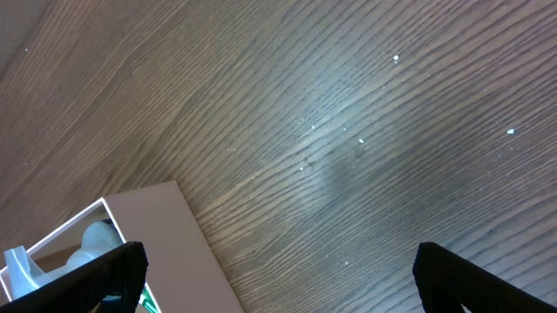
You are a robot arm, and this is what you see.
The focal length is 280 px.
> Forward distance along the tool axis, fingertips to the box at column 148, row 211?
approximately 170 millimeters
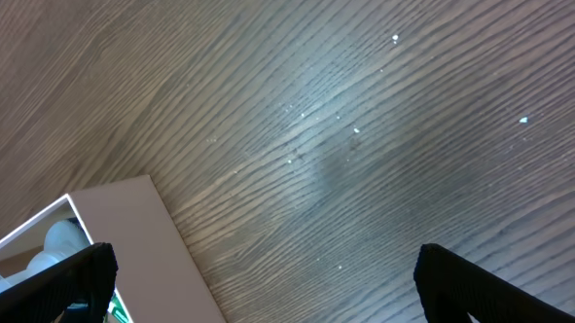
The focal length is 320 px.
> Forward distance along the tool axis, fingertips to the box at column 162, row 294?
approximately 132 millimeters
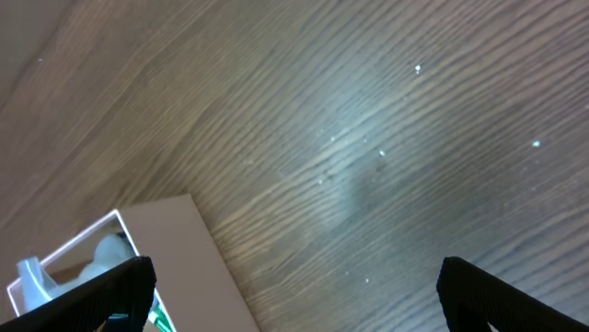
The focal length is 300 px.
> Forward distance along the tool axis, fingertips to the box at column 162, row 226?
approximately 176 millimeters
